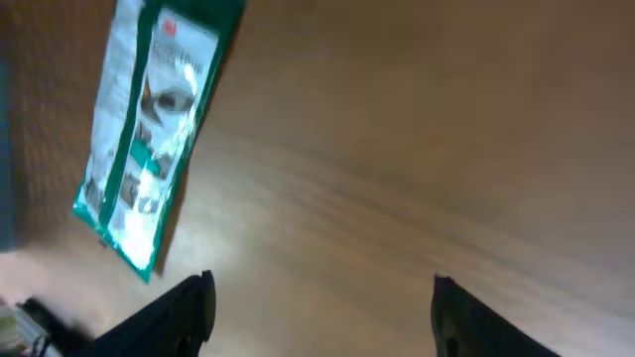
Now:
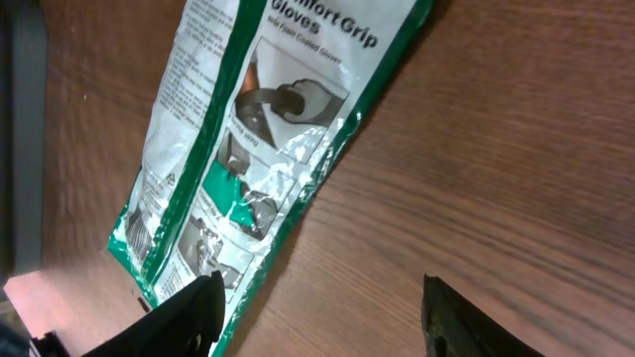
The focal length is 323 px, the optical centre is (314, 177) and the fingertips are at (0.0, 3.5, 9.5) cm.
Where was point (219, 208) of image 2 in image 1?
[140, 164]
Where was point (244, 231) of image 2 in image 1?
[155, 175]
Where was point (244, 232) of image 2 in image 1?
[155, 176]
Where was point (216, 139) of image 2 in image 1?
[134, 125]
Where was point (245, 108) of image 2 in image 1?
[146, 106]
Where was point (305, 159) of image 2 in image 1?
[179, 131]
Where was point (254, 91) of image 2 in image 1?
[149, 97]
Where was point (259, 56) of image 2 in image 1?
[149, 77]
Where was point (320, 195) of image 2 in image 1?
[194, 153]
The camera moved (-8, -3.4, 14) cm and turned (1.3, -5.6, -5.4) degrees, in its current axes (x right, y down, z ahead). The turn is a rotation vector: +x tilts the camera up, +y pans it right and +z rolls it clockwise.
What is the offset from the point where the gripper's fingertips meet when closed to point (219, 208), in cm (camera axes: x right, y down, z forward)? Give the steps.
Match in image 1: (140, 164)
Lens distortion: small
Corrected for the turn = (140, 164) rotated by (-1.3, 5.6, 5.4) degrees = (180, 158)
Parallax in y = 158 - 208 = -50 px
Pixels from centre = 158 - 177 = -19 px
Depth = (focal length · move down - pixels from centre · move ahead) / parallax = (323 · (-3.4) - (-19) · 14) / (-50) = (-1098.2 - (-266)) / (-50) = -832.2 / (-50) = 16.6 cm
Right of the camera = (x - centre x) · depth / focal length = (219 - 314) · 16.6 / 323 = -4.9 cm
Down from the camera = (y - centre y) · depth / focal length = (208 - 177) · 16.6 / 323 = 1.6 cm
From the fingertips = (right, down, depth) - fingertips = (-4.9, 1.6, 16.6) - (0.0, 3.5, 9.5) = (-4.9, -1.9, 7.1) cm
Between the fingers? no
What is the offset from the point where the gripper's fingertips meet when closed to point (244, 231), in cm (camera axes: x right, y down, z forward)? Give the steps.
Match in image 1: (155, 175)
Lens distortion: small
Corrected for the turn = (155, 175) rotated by (-1.3, 5.6, 5.4) degrees = (193, 169)
Parallax in y = 169 - 231 = -62 px
Pixels from centre = 169 - 177 = -8 px
Depth = (focal length · move down - pixels from centre · move ahead) / parallax = (323 · (-3.4) - (-8) · 14) / (-62) = (-1098.2 - (-112)) / (-62) = -986.2 / (-62) = 15.9 cm
Right of the camera = (x - centre x) · depth / focal length = (244 - 314) · 15.9 / 323 = -3.4 cm
Down from the camera = (y - centre y) · depth / focal length = (231 - 177) · 15.9 / 323 = 2.7 cm
From the fingertips = (right, down, depth) - fingertips = (-3.4, 2.7, 15.9) - (0.0, 3.5, 9.5) = (-3.4, -0.8, 6.4) cm
Between the fingers? no
